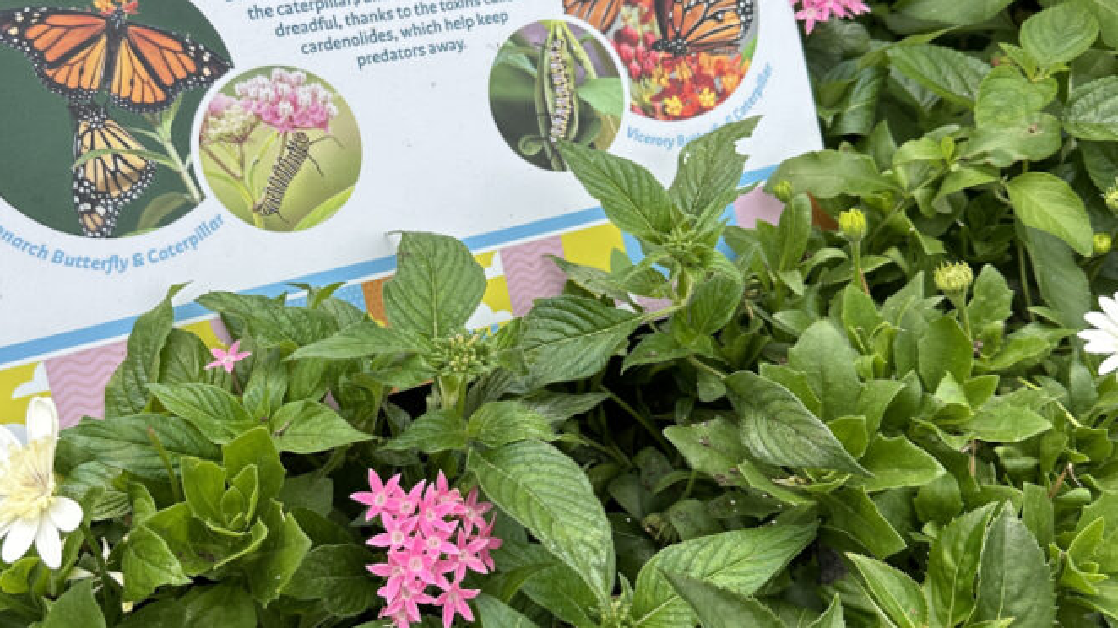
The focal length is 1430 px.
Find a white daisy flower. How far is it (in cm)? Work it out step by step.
Position in the image: (19, 492)
Edge pixels: (9, 561), (34, 397)
Size in pixels = √((34 − 9)² + (561 − 397)²) = 166 px
Actual size ≈ 4.6 cm
Depth = focal length × actual size / size in pixels = 1430 × 4.6 / 166 = 39.6 cm
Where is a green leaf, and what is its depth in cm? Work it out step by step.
Position in the image: (134, 444)
Edge pixels: (59, 443), (217, 448)
Size in pixels = √((217 − 59)² + (448 − 443)²) = 158 px
Actual size ≈ 4.8 cm
Depth = focal length × actual size / size in pixels = 1430 × 4.8 / 158 = 43.4 cm
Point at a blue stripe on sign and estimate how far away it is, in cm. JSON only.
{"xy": [276, 289], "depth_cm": 51.0}
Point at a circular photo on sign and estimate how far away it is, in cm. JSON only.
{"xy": [86, 97], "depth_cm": 49.6}
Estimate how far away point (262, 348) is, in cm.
47.5
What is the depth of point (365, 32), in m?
0.524
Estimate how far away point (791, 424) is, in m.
0.448
